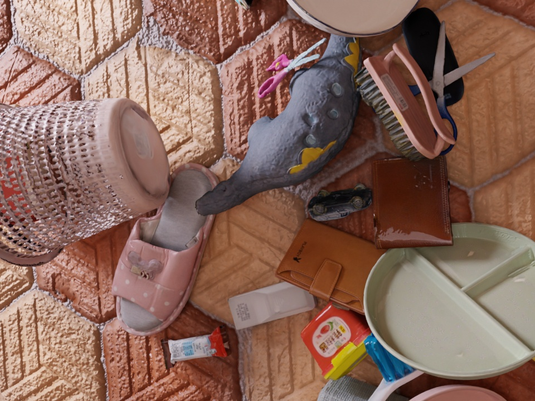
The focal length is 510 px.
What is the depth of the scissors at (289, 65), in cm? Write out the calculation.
Opposite edges: (259, 86), (326, 38)
True size across the line of sight ≈ 10.7 cm
Size in pixels = √((326 - 259)² + (86 - 38)²) = 82 px
Depth = focal length × true size / size in pixels = 510 × 10.7 / 82 = 66.5 cm
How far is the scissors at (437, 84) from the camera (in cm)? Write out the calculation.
Opposite edges: (444, 23), (391, 140)
True size across the line of sight ≈ 16.6 cm
Size in pixels = √((444 - 391)² + (140 - 23)²) = 128 px
Depth = focal length × true size / size in pixels = 510 × 16.6 / 128 = 66.1 cm
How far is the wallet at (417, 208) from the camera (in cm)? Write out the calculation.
Opposite edges: (412, 160), (412, 247)
True size across the line of sight ≈ 11.3 cm
Size in pixels = 247 - 160 = 87 px
Depth = focal length × true size / size in pixels = 510 × 11.3 / 87 = 66.2 cm
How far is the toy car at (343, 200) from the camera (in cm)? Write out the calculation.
Opposite edges: (307, 208), (372, 197)
True size across the line of sight ≈ 9.0 cm
Size in pixels = √((372 - 307)² + (208 - 197)²) = 66 px
Depth = focal length × true size / size in pixels = 510 × 9.0 / 66 = 69.5 cm
